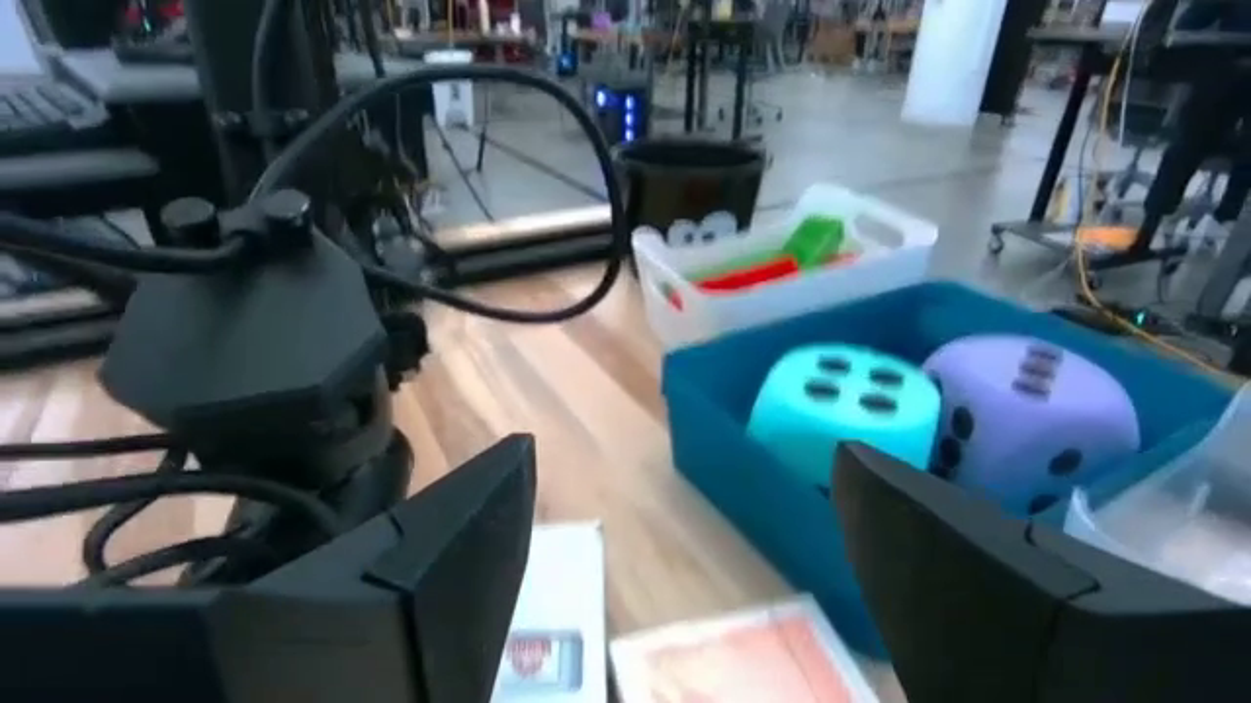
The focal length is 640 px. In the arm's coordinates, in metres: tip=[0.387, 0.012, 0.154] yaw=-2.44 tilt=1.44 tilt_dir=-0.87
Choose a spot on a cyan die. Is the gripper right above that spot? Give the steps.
Cyan die: at (843, 409)
Spot straight below the gripper: below the image
Error right in the image ~ 0.086 m
Error up in the image ~ 0.153 m
Image right, in the arm's axes = (cos(yaw), sin(yaw)) = (cos(-2.44), sin(-2.44)) = (-0.764, -0.645)
Image up, in the arm's axes = (-sin(yaw), cos(yaw)) = (0.645, -0.764)
Move = error right * image right + error up * image up = 0.086 * (-0.764, -0.645) + 0.153 * (0.645, -0.764) = (0.033, -0.172) m
Goal = tip + move = (0.387, 0.012) + (0.033, -0.172) = (0.420, -0.160) m
Length of the move = sqrt(0.033**2 + (-0.172)**2) = 0.175 m
Lined up (within 0.02 m)? 0.175 >= 0.02, so no
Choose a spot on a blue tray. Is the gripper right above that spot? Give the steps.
Blue tray: at (739, 463)
Spot straight below the gripper: below the image
Error right in the image ~ 0.042 m
Error up in the image ~ 0.157 m
Image right, in the arm's axes = (cos(yaw), sin(yaw)) = (cos(-2.44), sin(-2.44)) = (-0.764, -0.645)
Image up, in the arm's axes = (-sin(yaw), cos(yaw)) = (0.645, -0.764)
Move = error right * image right + error up * image up = 0.042 * (-0.764, -0.645) + 0.157 * (0.645, -0.764) = (0.069, -0.147) m
Goal = tip + move = (0.387, 0.012) + (0.069, -0.147) = (0.456, -0.135) m
Length of the move = sqrt(0.069**2 + (-0.147)**2) = 0.162 m
Lined up (within 0.02 m)? 0.162 >= 0.02, so no
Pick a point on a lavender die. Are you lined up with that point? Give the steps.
Lavender die: at (1033, 407)
Spot straight below the gripper: below the image
Error right in the image ~ 0.176 m
Error up in the image ~ 0.159 m
Image right, in the arm's axes = (cos(yaw), sin(yaw)) = (cos(-2.44), sin(-2.44)) = (-0.764, -0.645)
Image up, in the arm's axes = (-sin(yaw), cos(yaw)) = (0.645, -0.764)
Move = error right * image right + error up * image up = 0.176 * (-0.764, -0.645) + 0.159 * (0.645, -0.764) = (-0.032, -0.235) m
Goal = tip + move = (0.387, 0.012) + (-0.032, -0.235) = (0.355, -0.223) m
Length of the move = sqrt((-0.032)**2 + (-0.235)**2) = 0.237 m
Lined up (within 0.02 m)? 0.237 >= 0.02, so no
